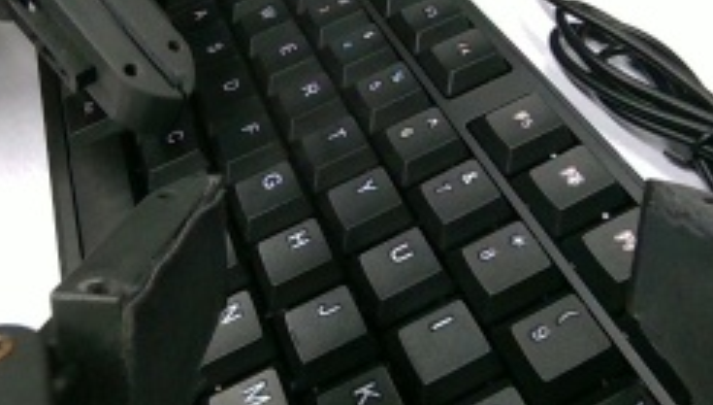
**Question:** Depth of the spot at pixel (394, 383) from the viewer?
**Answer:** 120 mm.

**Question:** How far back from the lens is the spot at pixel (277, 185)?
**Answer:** 151 mm.

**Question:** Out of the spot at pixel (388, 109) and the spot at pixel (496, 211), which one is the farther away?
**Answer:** The spot at pixel (388, 109).

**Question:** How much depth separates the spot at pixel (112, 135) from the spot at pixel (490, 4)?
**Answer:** 31 mm.

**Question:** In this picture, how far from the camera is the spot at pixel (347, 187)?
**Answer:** 146 mm.

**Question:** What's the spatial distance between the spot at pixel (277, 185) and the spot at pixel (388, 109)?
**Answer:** 34 mm.

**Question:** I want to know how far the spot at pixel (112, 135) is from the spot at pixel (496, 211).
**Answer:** 107 mm.

